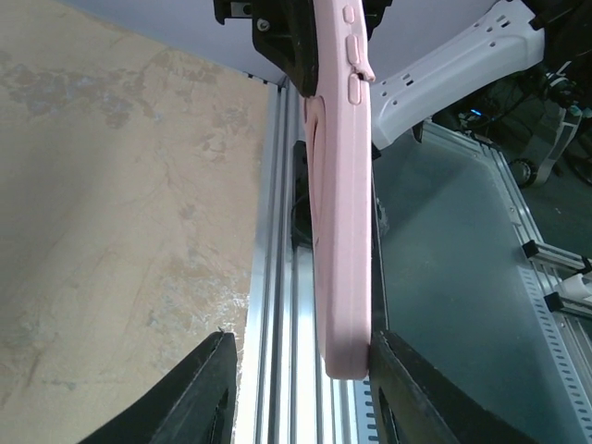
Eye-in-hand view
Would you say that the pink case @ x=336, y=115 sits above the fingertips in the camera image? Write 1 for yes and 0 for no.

1.

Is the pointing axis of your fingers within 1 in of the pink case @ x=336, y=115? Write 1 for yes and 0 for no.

0

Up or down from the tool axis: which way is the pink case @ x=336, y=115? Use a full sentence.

For pointing at the pink case @ x=336, y=115, the required vertical shift in the tool frame is up.

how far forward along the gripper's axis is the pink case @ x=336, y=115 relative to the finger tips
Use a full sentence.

Counting only the direction the gripper points, the pink case @ x=336, y=115 is ahead of the jaw tips by 4.3 cm.

